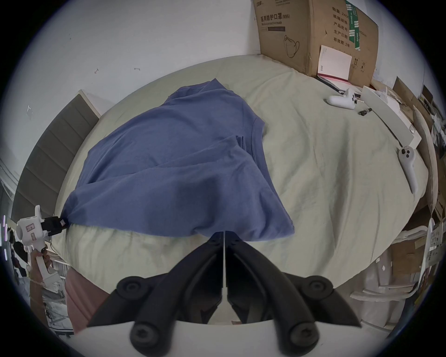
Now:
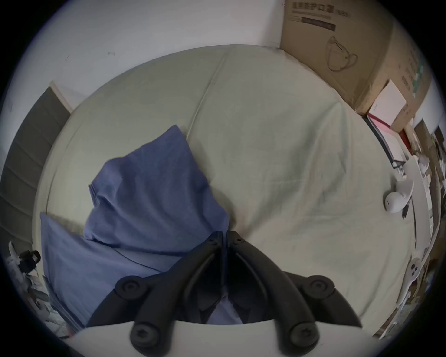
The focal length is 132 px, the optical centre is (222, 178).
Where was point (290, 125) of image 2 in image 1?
[255, 82]
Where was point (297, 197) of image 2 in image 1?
[257, 95]
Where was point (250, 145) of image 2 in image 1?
[237, 88]
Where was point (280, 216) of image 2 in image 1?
[250, 99]
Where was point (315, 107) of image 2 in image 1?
[272, 76]
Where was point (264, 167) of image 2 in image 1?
[243, 91]
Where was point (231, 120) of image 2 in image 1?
[229, 84]
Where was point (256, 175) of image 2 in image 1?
[240, 93]
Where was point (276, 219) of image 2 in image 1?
[249, 99]
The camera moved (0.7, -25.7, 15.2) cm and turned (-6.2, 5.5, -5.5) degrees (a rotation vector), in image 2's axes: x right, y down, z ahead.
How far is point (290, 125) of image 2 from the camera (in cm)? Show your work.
Same point in image 1: (255, 82)
Lens distortion: too large to triangulate
Depth ≈ 16.2 cm
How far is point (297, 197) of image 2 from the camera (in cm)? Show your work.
Same point in image 1: (257, 95)
Lens distortion: too large to triangulate
Depth ≈ 12.2 cm
